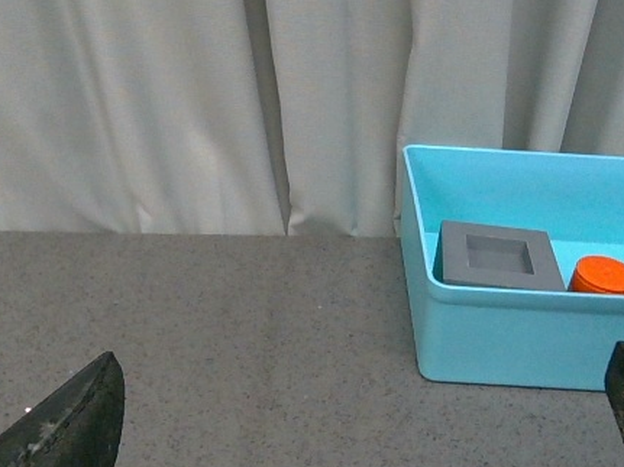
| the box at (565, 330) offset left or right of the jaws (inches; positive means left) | -7.0 |
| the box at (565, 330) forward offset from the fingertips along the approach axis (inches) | 9.9 |
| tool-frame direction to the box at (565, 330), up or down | down |
